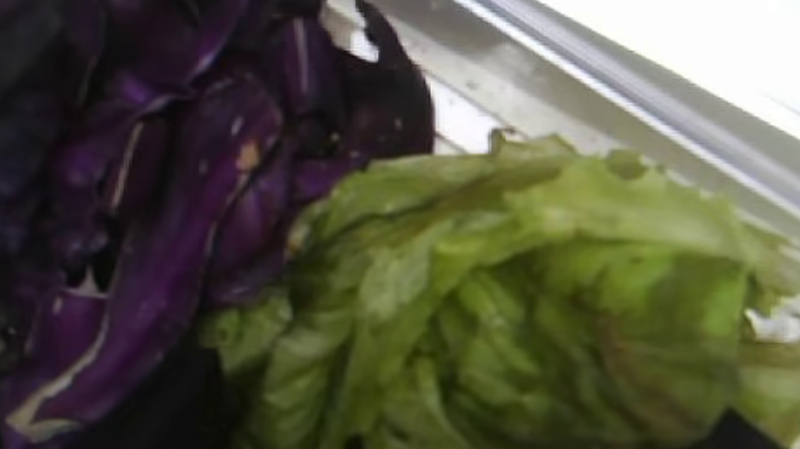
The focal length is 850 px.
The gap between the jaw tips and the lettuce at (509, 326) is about 33 millimeters.
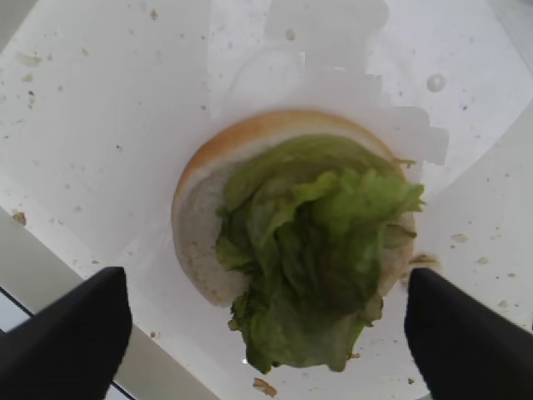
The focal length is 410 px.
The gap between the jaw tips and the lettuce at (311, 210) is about 29 millimeters.
